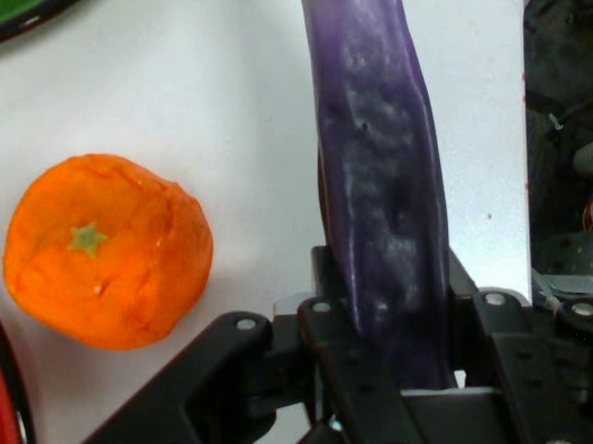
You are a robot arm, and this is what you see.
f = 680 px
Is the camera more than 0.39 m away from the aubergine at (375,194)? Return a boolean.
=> False
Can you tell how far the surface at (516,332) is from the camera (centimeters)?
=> Roughly 13.4 cm
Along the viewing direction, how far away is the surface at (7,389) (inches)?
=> Roughly 7.9 in
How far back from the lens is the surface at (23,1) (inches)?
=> Roughly 8.4 in
